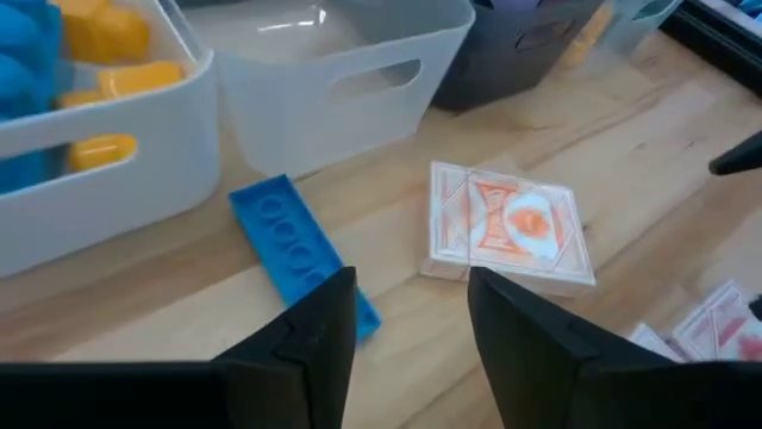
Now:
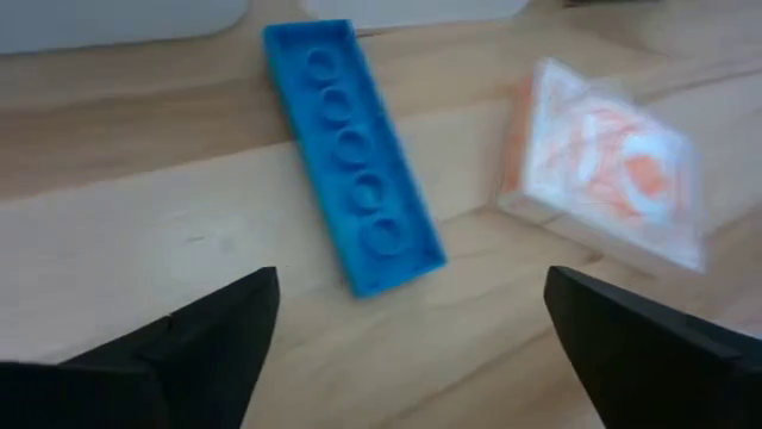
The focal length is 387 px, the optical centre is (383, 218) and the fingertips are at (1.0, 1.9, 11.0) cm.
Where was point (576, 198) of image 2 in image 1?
[477, 252]
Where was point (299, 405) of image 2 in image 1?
out of view
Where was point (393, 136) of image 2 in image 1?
[328, 243]
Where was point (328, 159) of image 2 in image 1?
[284, 269]
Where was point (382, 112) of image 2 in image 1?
[319, 228]
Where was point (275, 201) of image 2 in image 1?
[253, 307]
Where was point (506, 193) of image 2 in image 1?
[423, 262]
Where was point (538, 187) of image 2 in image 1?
[443, 252]
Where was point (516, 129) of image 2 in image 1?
[424, 214]
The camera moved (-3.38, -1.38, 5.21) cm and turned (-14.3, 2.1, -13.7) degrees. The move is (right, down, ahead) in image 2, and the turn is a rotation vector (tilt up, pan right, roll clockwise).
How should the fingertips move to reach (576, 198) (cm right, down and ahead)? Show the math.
In image 1: (477, 252)
Lens distortion: small
With the camera's turn undone = (477, 252) rotated by (14.3, -2.1, 13.7) degrees = (463, 175)
Parallax in x = 463 − 576 = -113 px
Pixels from centre = 463 − 383 = 80 px
Depth = (focal length × move right − pixels from centre × move ahead) ÷ parallax = (387 × (-3.38) − 80 × 5.21) ÷ (-113) = (-1308.06 − 416.8) ÷ (-113) = -1724.86 ÷ (-113) = 15.3 cm
Right of the camera = (x − centre x) × depth ÷ focal length = (576 − 383) × 15.3 ÷ 387 = 7.6 cm
Down from the camera = (y − centre y) × depth ÷ focal length = (198 − 218) × 15.3 ÷ 387 = -0.8 cm
Offset = (right, down, depth) − fingertips = (7.6, -0.8, 15.3) − (1.0, 1.9, 11.0) = (6.6, -2.7, 4.3) cm
Would closing now pinch that exact spot? no
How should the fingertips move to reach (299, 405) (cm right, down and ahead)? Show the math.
In image 1: out of view, so can't triangulate
Depth ≈ 11.4 cm
Right of the camera = (x − centre x) × depth ÷ focal length = (299 − 383) × 11.4 ÷ 387 = -2.5 cm
Down from the camera = (y − centre y) × depth ÷ focal length = (405 − 218) × 11.4 ÷ 387 = 5.5 cm
Offset = (right, down, depth) − fingertips = (-2.5, 5.5, 11.4) − (1.0, 1.9, 11.0) = (-3.5, 3.6, 0.4) cm
Would closing now pinch that exact spot? no
